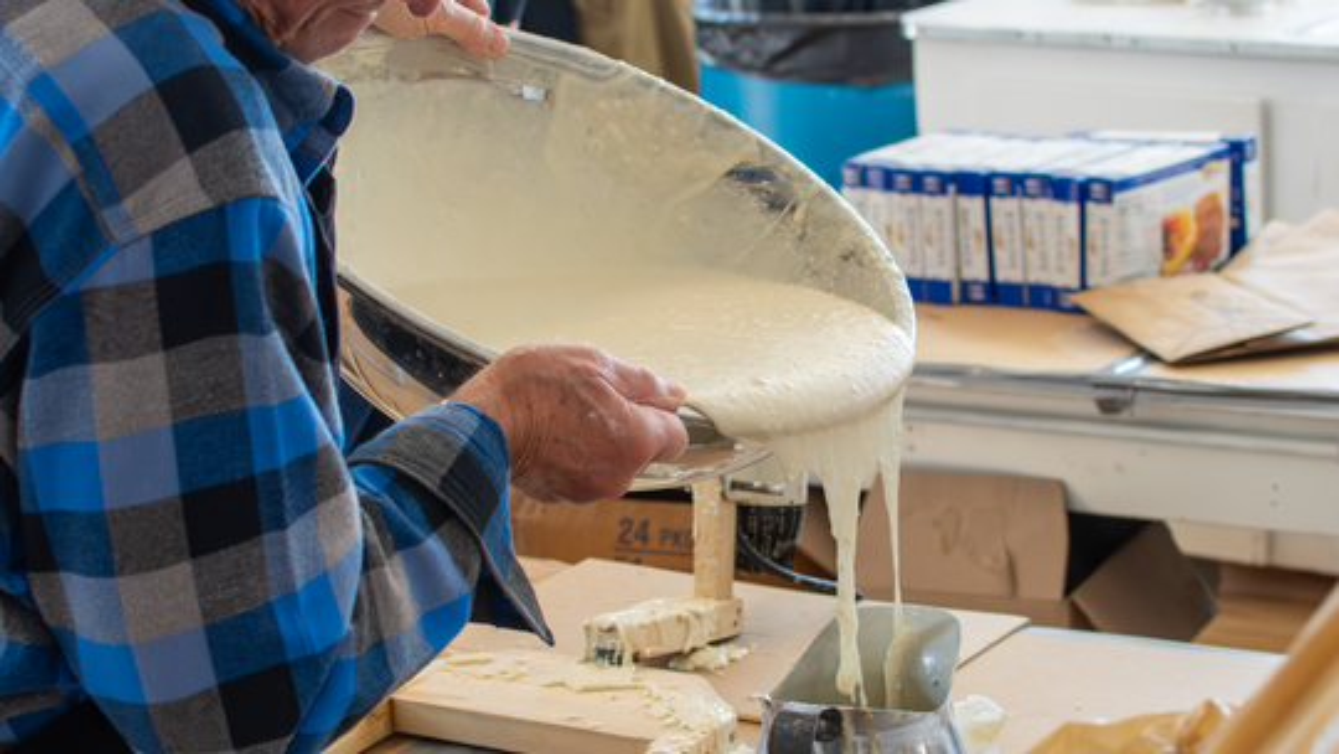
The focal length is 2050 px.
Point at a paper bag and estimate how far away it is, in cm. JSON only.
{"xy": [1188, 313], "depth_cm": 193.7}
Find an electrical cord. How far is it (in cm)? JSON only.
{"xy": [787, 571], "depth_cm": 165.1}
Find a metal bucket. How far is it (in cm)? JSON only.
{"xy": [531, 107], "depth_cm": 142.4}
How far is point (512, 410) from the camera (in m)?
1.136
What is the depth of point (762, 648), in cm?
155.1
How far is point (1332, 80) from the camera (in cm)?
218.9
